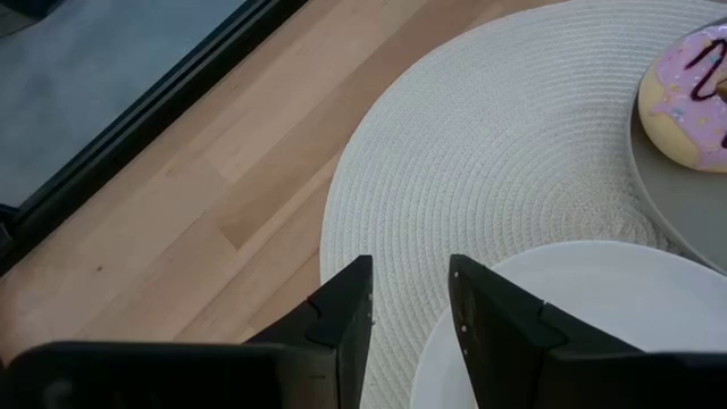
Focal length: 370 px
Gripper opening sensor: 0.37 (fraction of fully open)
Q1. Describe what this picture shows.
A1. A black gripper is above a white plate on a round woven mat, with a frosted donut on a grey dish nearby and a wooden surface underneath.

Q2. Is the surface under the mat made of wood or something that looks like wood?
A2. Yes, it is

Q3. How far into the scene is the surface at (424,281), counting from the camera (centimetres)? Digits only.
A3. 23.1

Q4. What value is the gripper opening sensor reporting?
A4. The gripper opening sensor reports 0.37 of fully open.

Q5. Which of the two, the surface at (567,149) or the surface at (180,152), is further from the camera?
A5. surface at (180,152)

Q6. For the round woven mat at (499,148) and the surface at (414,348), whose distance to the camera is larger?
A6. round woven mat at (499,148)

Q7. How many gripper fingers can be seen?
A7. Two fingers

